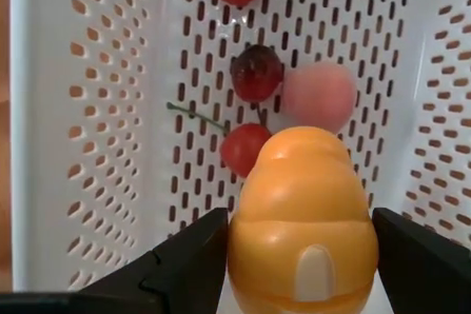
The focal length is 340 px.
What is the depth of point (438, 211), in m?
0.153
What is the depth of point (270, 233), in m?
0.086
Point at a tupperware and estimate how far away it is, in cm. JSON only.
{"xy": [442, 132], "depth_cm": 15.4}
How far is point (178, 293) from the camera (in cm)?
6.4
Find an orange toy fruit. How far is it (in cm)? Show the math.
Pixel: (298, 232)
Endpoints: (229, 238), (376, 238)
Apparent size = 376 - 229 = 147 px
True size ≈ 4.0 cm
Distance from the camera = focal length × true size / apparent size = 340 × 4.0 / 147 = 9.3 cm
